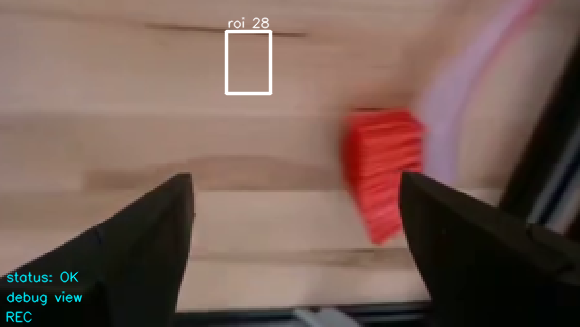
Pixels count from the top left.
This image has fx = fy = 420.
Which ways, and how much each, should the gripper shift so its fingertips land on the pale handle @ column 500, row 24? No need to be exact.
0.09 metres right, 0.03 metres up and 0.08 metres forward to reach the pale handle @ column 500, row 24.
